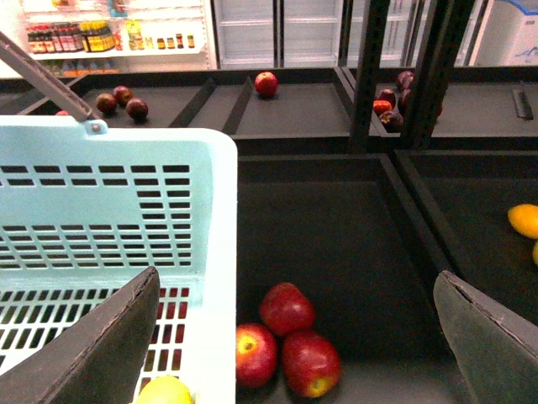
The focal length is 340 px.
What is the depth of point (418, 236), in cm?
63.1
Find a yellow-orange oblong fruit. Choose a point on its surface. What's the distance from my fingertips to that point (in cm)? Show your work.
Where the fingertips would meet: at (295, 281), depth ~ 10.0 cm
Yellow-orange oblong fruit: at (523, 220), depth ~ 68.6 cm
Forward = object depth - fingertip depth = 68.6 - 10.0 = 58.6 cm
Right of the fingertips ~ 51.8 cm
Down from the fingertips ~ 0.8 cm
Distance = sqrt(forward**2 + right**2 + down**2) = sqrt(58.6**2 + 51.8**2 + 0.8**2) = 78.2 cm
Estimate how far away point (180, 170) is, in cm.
31.5
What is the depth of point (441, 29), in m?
0.710
